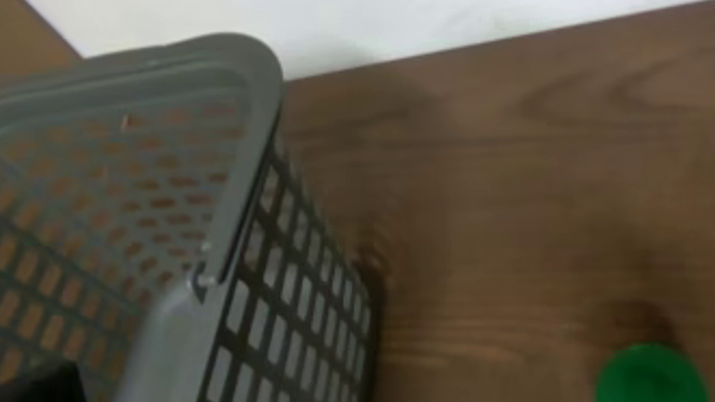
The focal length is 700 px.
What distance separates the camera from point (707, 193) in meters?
0.54

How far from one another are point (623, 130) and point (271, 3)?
1.268ft

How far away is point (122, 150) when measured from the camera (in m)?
0.53

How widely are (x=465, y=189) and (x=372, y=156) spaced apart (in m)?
0.11

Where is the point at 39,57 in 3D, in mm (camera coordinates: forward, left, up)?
(803, 353, 162)

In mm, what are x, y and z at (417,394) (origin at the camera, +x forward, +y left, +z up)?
(558, -49, -151)

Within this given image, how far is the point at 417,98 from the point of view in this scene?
2.402 ft

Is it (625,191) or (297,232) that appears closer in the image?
(297,232)

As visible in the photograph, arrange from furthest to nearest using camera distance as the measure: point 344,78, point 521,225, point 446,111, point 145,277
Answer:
point 344,78, point 446,111, point 145,277, point 521,225

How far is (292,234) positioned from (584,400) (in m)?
0.25

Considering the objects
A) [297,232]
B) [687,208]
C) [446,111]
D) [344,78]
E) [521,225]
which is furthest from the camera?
[344,78]

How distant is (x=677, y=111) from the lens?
596mm

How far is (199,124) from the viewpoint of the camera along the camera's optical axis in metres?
0.48

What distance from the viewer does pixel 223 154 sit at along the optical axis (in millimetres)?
504

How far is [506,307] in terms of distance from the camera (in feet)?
1.86

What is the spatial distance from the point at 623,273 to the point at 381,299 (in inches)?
8.07

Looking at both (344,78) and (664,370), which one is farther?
(344,78)

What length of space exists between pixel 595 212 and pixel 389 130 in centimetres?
23.5

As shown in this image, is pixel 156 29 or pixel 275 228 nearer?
pixel 275 228

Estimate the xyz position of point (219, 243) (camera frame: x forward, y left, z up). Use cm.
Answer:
(33.8, 6.4, -1.9)

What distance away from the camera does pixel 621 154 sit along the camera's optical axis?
0.60 m

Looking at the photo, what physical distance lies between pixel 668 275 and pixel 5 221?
1.654 feet

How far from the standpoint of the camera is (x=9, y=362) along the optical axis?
0.55 meters
